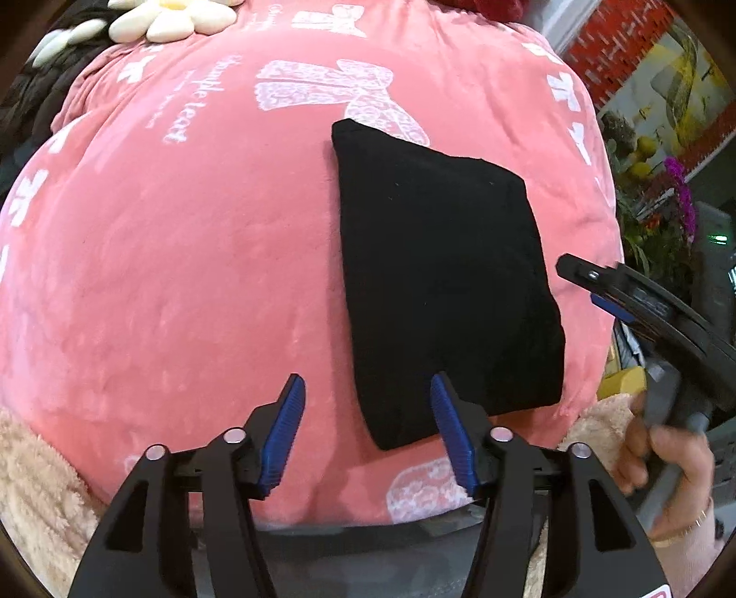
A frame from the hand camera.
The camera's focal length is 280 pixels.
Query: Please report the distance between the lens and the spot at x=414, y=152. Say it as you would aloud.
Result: twenty-five centimetres
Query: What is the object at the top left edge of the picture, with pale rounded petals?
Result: A flower-shaped cushion
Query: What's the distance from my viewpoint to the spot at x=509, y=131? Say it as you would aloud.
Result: forty-four centimetres
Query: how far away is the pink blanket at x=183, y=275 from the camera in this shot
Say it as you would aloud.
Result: seventeen centimetres
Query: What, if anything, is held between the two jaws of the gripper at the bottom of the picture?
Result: Nothing
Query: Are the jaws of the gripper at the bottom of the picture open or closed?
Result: The jaws of the gripper are open.
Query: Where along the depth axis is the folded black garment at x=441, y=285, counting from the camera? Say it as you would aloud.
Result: twenty-one centimetres
